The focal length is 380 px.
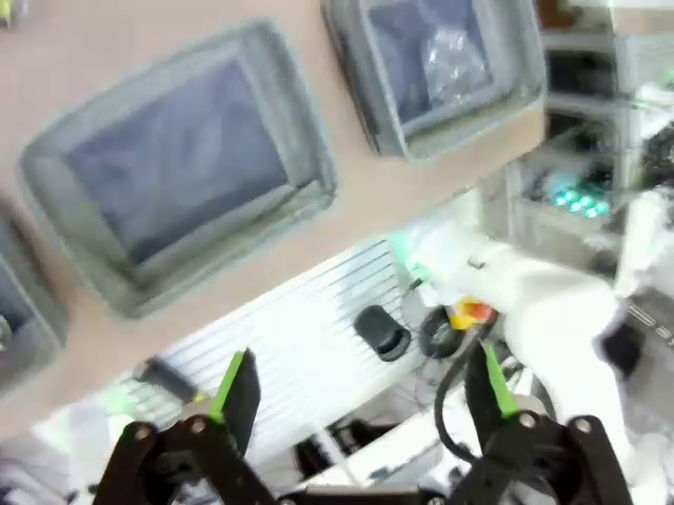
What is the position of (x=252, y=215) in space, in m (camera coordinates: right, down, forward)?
(-0.105, -0.050, 0.441)

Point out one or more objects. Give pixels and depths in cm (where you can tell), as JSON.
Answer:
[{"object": "bare basket", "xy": [311, 158], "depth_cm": 43.3}, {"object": "clear bottle", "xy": [453, 54]}]

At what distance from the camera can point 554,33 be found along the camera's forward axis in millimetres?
1267

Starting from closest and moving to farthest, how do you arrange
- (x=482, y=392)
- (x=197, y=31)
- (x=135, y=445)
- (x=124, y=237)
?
(x=135, y=445) → (x=482, y=392) → (x=197, y=31) → (x=124, y=237)

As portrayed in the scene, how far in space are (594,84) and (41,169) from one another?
1.880m

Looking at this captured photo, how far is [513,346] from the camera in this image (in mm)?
521

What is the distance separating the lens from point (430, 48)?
45.8 cm

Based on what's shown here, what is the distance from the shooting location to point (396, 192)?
538mm

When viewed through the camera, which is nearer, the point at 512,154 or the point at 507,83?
the point at 507,83

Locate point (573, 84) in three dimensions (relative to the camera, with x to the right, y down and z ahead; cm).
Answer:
(107.9, -80.7, 141.9)

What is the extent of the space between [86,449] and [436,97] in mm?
803

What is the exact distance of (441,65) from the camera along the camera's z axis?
18.71 inches

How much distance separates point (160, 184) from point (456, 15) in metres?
0.457

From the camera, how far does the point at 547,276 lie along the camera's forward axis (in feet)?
1.811

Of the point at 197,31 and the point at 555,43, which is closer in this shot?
the point at 197,31

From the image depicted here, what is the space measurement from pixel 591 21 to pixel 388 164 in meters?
1.236

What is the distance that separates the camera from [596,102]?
3.954ft

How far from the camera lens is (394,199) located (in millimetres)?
541
